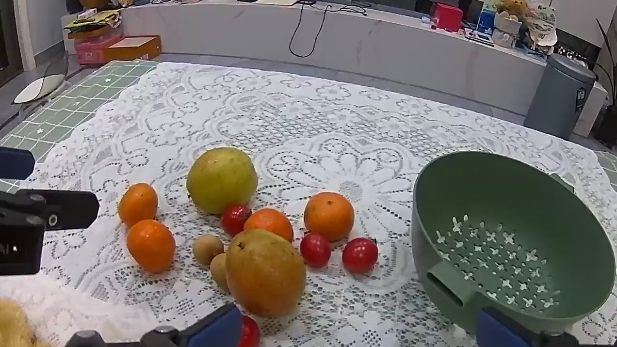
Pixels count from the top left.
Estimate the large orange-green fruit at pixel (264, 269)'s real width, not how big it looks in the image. about 58 mm
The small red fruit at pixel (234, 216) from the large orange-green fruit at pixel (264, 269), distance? about 101 mm
